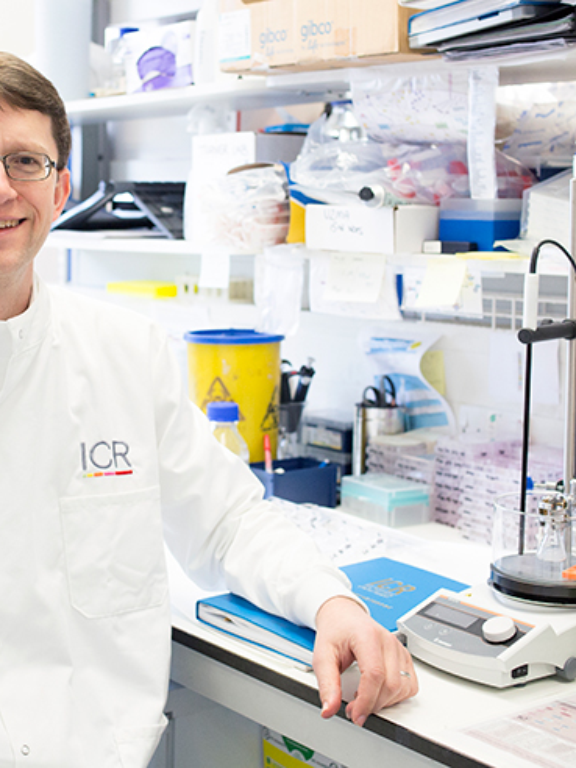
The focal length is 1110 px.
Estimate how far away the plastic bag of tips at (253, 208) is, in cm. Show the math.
Opposite edges: (248, 164), (248, 251)
Real size: about 18.2 cm
Size in the image = 251 - 164 = 87 px
Depth = focal length * real size / size in the image = 1110 * 18.2 / 87 = 232.2 cm
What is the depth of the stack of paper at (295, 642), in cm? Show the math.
Opposite edges: (235, 637), (466, 584)
Real size: about 34.3 cm
Size in the image = sqrt((466 - 235)^2 + (637 - 584)^2) = 237 px
Depth = focal length * real size / size in the image = 1110 * 34.3 / 237 = 160.6 cm
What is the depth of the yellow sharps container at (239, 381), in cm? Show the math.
Opposite edges: (249, 329), (249, 461)
Real size: about 27.6 cm
Size in the image = 461 - 329 = 132 px
Depth = focal length * real size / size in the image = 1110 * 27.6 / 132 = 232.1 cm
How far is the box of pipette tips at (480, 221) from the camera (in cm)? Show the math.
Opposite edges: (439, 223), (520, 225)
Real size: about 14.1 cm
Size in the image = sqrt((520 - 439)^2 + (225 - 223)^2) = 81 px
Depth = focal length * real size / size in the image = 1110 * 14.1 / 81 = 193.2 cm
